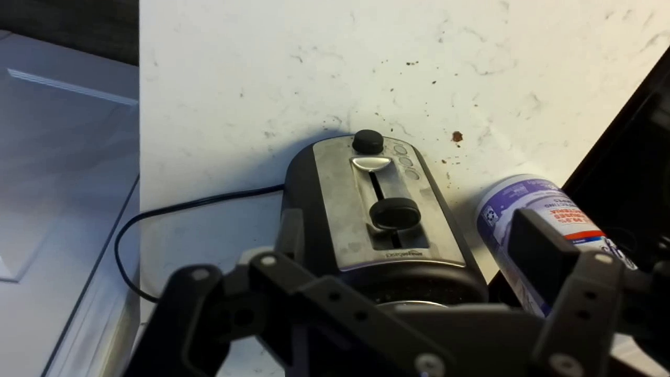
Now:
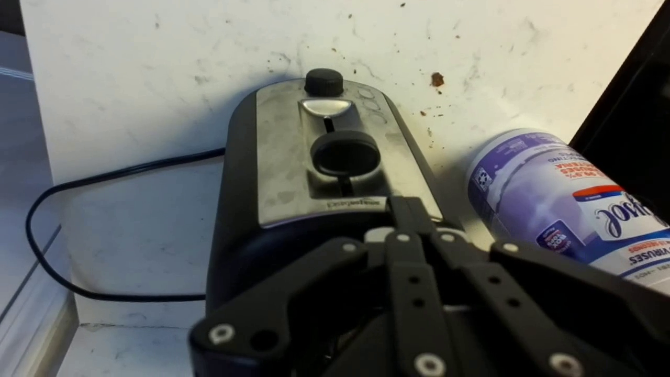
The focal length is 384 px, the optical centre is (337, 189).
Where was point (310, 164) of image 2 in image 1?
[368, 220]
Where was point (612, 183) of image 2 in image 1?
[595, 228]
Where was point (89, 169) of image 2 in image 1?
[170, 200]
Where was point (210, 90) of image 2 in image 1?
[275, 142]
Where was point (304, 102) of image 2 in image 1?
[354, 159]
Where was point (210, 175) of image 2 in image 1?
[265, 206]
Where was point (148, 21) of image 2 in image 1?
[235, 92]
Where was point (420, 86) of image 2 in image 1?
[443, 141]
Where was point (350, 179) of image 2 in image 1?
[397, 231]
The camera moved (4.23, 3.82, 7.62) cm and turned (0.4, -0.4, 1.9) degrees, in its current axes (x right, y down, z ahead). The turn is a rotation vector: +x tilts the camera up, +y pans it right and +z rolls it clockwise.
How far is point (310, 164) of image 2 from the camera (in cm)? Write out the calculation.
In image 1: (368, 220)
Lens distortion: small
Corrected for the turn = (368, 220) rotated by (-0.4, 0.4, -1.9) degrees = (372, 222)
Disparity in x = 372 - 310 = 62 px
Pixels from centre = 372 - 337 = 35 px
Depth = (focal length · move right - pixels from centre · move ahead) / disparity = (384 · 4.23 - 35 · 7.62) / 62 = (1624.32 - 266.7) / 62 = 1357.62 / 62 = 21.9 cm
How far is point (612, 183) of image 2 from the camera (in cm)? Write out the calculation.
In image 1: (595, 228)
Lens distortion: small
Corrected for the turn = (595, 228) rotated by (-0.4, 0.4, -1.9) degrees = (600, 222)
Disparity in y = 222 - 183 = 39 px
Pixels from centre = 222 - 189 = 33 px
Depth = (focal length · move down - pixels from centre · move ahead) / disparity = (384 · 3.82 - 33 · 7.62) / 39 = (1466.88 - 251.46) / 39 = 1215.42 / 39 = 31.2 cm
